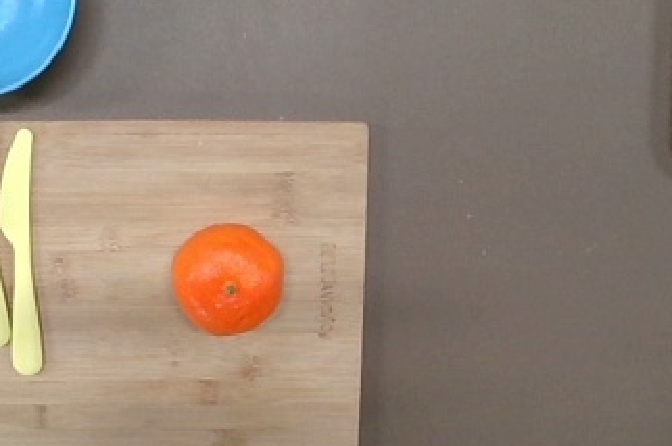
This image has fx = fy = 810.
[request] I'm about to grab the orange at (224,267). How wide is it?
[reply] 2.8 inches.
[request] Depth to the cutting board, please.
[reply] 23.0 inches.
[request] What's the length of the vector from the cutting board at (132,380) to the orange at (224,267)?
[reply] 5.0 inches.
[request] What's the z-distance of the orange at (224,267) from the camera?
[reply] 20.2 inches.
